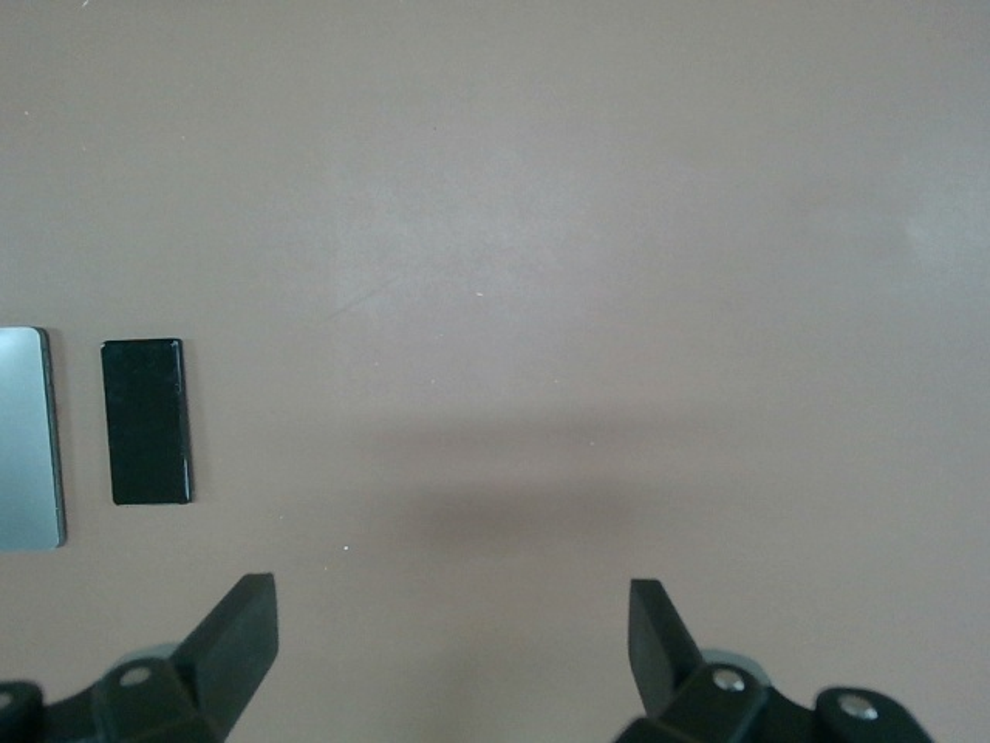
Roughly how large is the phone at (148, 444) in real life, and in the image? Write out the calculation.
True span ≈ 15.6 cm
Opposite edges: (141, 340), (153, 503)
Apparent span = √((153 - 141)² + (503 - 340)²) = 163 px
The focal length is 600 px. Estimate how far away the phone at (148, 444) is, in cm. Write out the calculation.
Depth = focal length × true span / apparent span = 600 × 15.6 / 163 = 57.4 cm
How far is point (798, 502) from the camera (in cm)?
59.0
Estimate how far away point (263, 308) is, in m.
0.559
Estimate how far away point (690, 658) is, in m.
0.115
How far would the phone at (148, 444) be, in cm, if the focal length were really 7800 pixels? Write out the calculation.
Depth = focal length × true span / apparent span = 7800 × 15.6 / 163 = 746.5 cm
